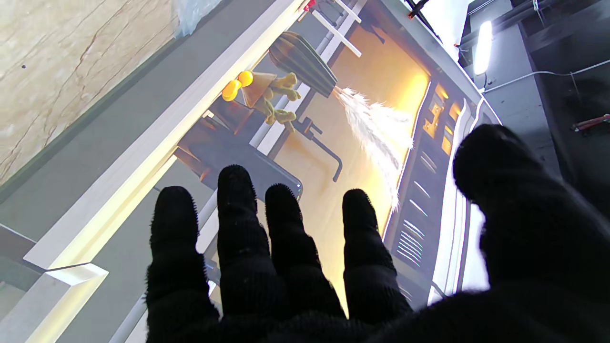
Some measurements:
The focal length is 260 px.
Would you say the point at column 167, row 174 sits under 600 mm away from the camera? Yes
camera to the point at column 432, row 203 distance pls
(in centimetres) About 78.0 cm
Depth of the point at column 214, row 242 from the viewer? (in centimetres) About 45.7 cm
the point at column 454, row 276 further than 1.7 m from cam No
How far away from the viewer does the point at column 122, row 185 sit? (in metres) About 0.417 m
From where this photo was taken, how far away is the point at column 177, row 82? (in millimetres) About 502 mm
